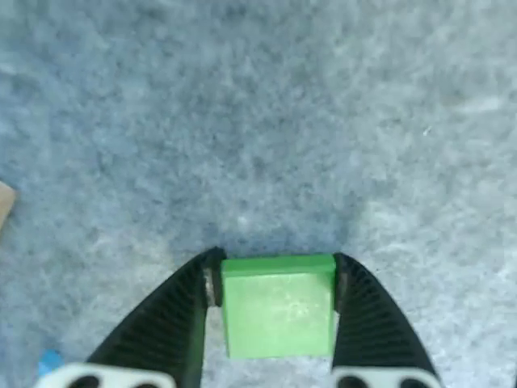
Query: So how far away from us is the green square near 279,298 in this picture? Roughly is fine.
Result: Depth: 11 centimetres.
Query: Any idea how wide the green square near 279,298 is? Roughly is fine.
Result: Roughly 3 centimetres.
